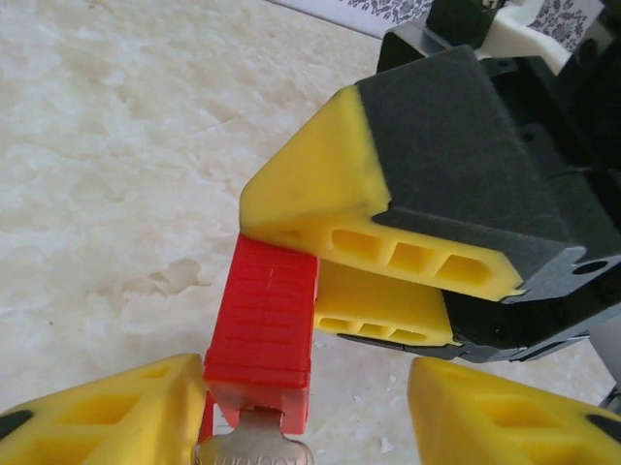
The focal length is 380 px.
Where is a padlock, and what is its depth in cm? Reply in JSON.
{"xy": [262, 325], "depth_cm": 7.6}
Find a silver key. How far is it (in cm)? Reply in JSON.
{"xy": [257, 448], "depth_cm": 7.8}
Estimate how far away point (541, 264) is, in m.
0.070
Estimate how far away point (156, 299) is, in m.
0.273
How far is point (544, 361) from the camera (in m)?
0.490
